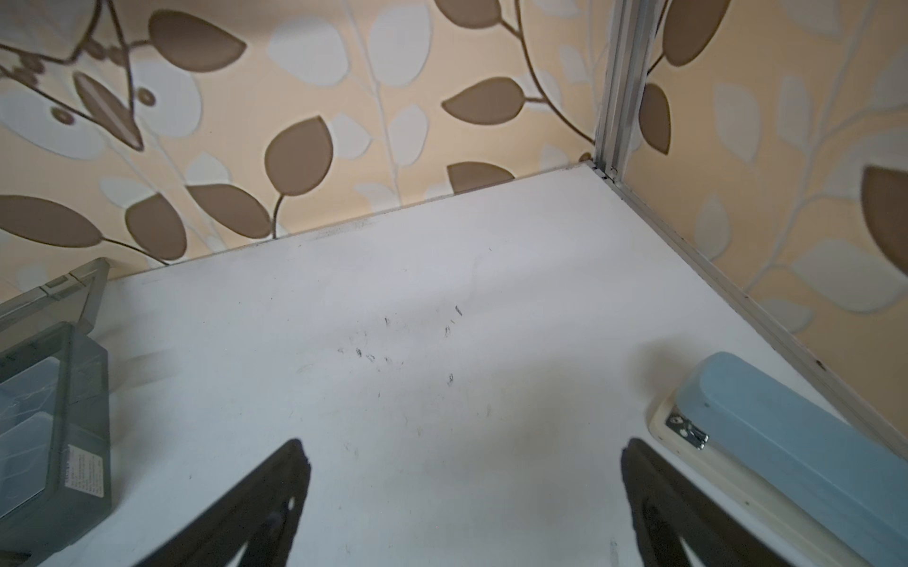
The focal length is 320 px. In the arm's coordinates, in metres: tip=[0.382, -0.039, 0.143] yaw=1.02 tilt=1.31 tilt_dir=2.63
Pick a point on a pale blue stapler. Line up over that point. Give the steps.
Pale blue stapler: pixel (786, 431)
Where the gripper would land: (499, 554)
Gap right in the image ≈ 0.144 m
Gap up in the image ≈ 0.031 m
Image right, in the arm's axes = (cos(yaw), sin(yaw)) = (cos(1.02), sin(1.02)) = (0.523, 0.852)
Image up, in the arm's axes = (-sin(yaw), cos(yaw)) = (-0.852, 0.523)
Move = gap right × image right + gap up × image up = 0.144 × (0.523, 0.852) + 0.031 × (-0.852, 0.523) = (0.049, 0.139) m
Goal = tip + move = (0.382, -0.039) + (0.049, 0.139) = (0.431, 0.100) m
Length of the move = √(0.049² + 0.139²) = 0.147 m
Lined up before the move (within 0.02 m)? 0.147 ≥ 0.02, so no
